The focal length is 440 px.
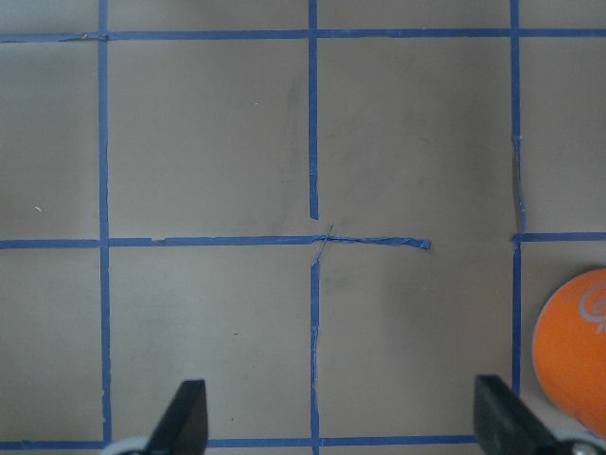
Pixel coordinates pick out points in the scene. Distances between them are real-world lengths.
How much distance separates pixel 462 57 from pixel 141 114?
0.38 metres

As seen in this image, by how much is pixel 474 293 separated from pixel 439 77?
256mm

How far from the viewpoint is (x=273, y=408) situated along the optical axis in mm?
518

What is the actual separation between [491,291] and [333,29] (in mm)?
357

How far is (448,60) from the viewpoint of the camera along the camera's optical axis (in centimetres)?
51.1

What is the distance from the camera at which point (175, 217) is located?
0.51 meters

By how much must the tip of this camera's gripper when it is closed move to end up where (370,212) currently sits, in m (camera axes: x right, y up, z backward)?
(0.066, 0.077, -0.354)

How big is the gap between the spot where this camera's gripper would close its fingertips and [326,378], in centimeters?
37.7

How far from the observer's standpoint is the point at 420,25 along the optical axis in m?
0.51

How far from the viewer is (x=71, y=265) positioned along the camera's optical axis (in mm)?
512

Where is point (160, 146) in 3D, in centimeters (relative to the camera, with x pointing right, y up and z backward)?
(-16.6, 9.6, -51.0)

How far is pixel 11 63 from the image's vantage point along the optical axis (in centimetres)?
50.5

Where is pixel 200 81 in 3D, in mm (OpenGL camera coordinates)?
(-120, 171, -508)

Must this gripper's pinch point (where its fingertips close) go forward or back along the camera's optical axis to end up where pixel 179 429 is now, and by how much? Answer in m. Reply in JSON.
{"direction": "back", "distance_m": 0.045}

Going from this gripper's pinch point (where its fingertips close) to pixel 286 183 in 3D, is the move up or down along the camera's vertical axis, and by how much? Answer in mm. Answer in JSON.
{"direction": "up", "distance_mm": 111}

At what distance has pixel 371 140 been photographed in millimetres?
513

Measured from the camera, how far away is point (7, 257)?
510mm

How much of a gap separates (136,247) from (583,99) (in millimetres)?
552

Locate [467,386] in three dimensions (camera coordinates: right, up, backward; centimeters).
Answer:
(19.3, -18.6, -52.0)

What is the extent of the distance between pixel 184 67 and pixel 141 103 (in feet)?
0.21

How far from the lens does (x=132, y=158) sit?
0.51 meters

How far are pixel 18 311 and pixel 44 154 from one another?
0.18m
